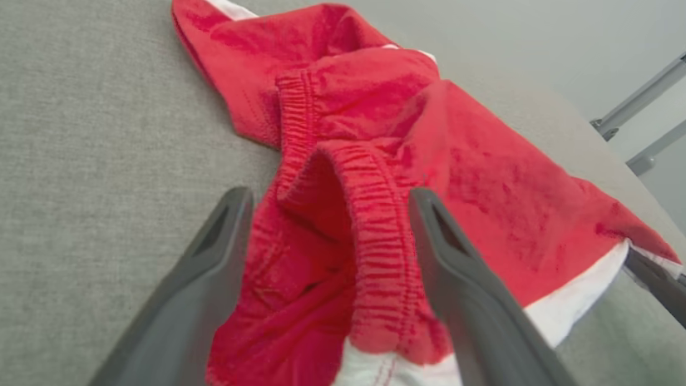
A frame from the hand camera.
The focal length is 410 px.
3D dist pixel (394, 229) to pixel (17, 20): 20.9 centimeters
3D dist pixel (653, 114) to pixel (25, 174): 144.5 centimeters
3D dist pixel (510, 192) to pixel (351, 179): 13.3 centimeters
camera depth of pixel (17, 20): 18.8 centimeters
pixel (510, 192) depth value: 22.6 centimeters
